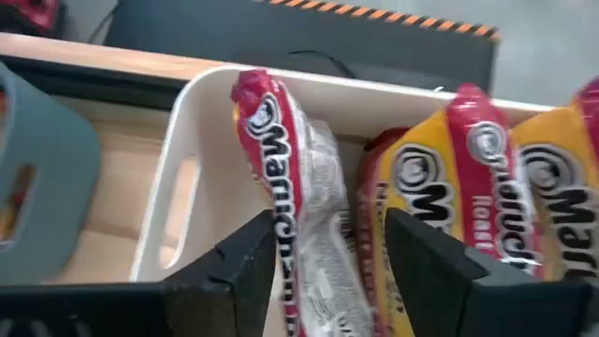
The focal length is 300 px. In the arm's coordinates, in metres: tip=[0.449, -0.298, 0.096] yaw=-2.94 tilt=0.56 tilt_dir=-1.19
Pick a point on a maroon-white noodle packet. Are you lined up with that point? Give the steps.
Maroon-white noodle packet: at (295, 215)
Where the gripper would land: (335, 221)
Offset right in the picture ≈ -0.012 m
Offset up in the picture ≈ 0.001 m
Picture right, in the arm's axes = (cos(yaw), sin(yaw)) = (cos(-2.94), sin(-2.94)) = (-0.980, -0.200)
Picture up, in the arm's axes = (-sin(yaw), cos(yaw)) = (0.200, -0.980)
Move = offset right · picture right + offset up · picture up = -0.012 · (-0.980, -0.200) + 0.001 · (0.200, -0.980) = (0.012, 0.001) m
Target = tip + move = (0.449, -0.298) + (0.012, 0.001) = (0.461, -0.297) m
Length of the move = √(0.012² + 0.001²) = 0.012 m
Lined up (within 0.02 m)? 0.012 < 0.02, so yes
